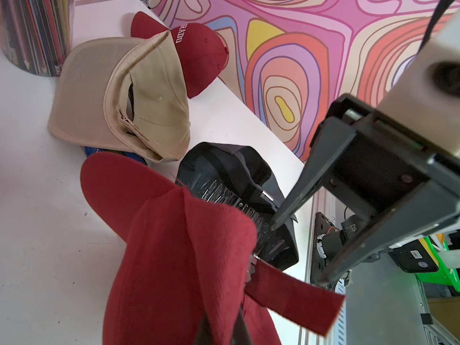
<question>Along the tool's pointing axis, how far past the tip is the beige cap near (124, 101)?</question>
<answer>approx. 28.8 cm</answer>
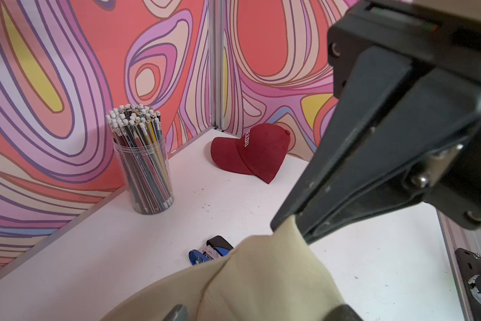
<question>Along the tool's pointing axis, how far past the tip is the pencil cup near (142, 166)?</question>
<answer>approx. 31.6 cm</answer>
